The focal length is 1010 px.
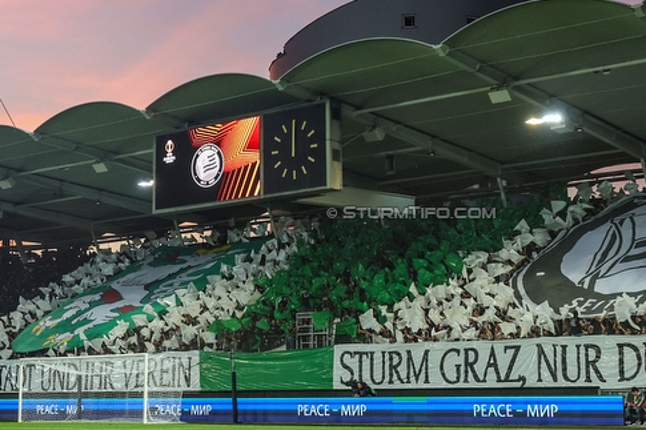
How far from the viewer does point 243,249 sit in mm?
44556

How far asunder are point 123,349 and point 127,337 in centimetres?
58

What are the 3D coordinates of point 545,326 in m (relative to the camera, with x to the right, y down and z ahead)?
(6.77, 3.41, 30.16)

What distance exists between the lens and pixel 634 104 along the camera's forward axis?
98.2 feet

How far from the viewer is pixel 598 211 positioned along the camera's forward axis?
3556 centimetres

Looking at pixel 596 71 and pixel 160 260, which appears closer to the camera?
pixel 596 71

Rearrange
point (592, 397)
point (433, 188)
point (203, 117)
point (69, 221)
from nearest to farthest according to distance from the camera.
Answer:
1. point (592, 397)
2. point (203, 117)
3. point (433, 188)
4. point (69, 221)

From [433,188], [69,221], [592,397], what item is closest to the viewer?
[592,397]

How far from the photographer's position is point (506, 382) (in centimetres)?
2924

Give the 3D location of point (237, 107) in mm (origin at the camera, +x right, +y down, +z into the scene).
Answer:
(-2599, -3324, 31305)

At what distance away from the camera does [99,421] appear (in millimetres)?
33420

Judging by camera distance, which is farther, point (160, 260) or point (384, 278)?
point (160, 260)

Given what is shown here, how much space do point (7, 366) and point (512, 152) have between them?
20.9 metres

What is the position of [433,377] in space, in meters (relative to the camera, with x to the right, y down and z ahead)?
(3.41, 5.00, 30.77)

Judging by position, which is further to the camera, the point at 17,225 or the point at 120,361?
the point at 17,225

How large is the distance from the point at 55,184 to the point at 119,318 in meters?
6.37

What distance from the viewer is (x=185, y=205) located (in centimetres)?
3184

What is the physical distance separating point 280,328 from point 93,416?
281 inches

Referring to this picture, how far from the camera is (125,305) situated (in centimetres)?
4301

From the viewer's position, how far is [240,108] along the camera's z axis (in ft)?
103

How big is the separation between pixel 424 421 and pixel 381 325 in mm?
6816

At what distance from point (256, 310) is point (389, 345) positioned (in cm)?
765

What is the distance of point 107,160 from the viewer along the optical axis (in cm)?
3770
